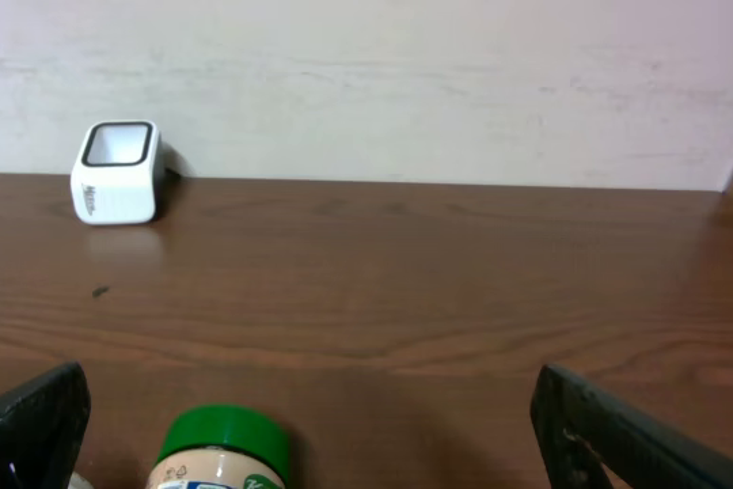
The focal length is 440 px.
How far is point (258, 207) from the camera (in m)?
0.548
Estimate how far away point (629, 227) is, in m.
0.513
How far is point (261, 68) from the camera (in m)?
0.546
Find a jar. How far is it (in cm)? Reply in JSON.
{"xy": [226, 443], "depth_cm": 19.7}
